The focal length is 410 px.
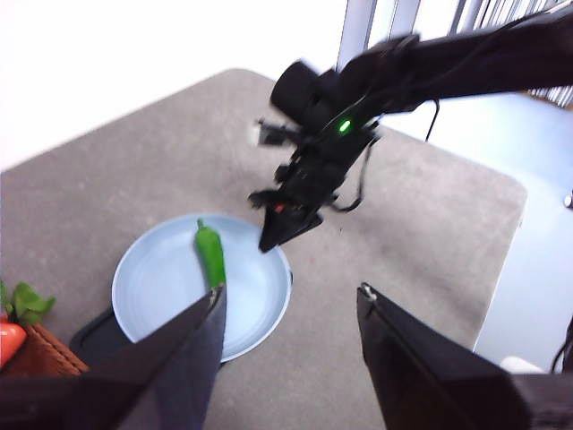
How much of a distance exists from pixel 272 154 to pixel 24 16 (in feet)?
1.520

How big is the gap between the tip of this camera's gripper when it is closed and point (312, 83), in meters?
0.326

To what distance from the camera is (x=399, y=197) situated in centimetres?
77.2

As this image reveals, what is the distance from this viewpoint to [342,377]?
500mm

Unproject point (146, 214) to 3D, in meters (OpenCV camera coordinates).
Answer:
(-0.241, -0.002, 0.669)

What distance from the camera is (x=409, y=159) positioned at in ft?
2.857

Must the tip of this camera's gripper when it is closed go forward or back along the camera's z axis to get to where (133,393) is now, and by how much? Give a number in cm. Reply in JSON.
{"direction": "back", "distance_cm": 6.3}

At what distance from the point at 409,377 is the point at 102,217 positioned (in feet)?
2.146

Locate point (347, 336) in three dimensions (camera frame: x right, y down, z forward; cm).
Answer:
(7.3, 16.1, 54.3)

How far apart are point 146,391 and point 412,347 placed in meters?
0.055

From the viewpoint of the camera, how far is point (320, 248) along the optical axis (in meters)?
0.655

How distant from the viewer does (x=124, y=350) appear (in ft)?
0.290

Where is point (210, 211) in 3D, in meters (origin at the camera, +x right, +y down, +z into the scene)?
(-0.140, -0.006, 0.688)

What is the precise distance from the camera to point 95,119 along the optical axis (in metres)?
0.825

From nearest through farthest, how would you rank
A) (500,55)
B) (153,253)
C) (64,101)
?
(500,55) → (153,253) → (64,101)

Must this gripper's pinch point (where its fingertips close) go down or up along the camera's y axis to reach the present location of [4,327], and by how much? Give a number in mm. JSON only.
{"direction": "down", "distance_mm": 87}

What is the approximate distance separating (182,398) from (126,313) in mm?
467

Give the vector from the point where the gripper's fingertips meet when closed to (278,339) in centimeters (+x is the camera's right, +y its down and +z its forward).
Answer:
(-1.9, 13.4, 39.6)

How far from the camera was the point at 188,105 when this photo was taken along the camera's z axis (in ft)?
3.058

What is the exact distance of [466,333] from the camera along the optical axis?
567mm

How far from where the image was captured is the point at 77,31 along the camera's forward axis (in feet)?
2.320

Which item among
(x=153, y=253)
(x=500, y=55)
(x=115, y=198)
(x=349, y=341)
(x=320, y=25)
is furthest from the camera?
(x=320, y=25)

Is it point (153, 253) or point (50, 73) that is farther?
point (50, 73)

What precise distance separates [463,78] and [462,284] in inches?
14.51

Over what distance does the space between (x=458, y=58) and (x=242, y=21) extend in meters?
0.821

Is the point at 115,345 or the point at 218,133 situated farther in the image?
the point at 218,133

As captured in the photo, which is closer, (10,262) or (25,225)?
(10,262)
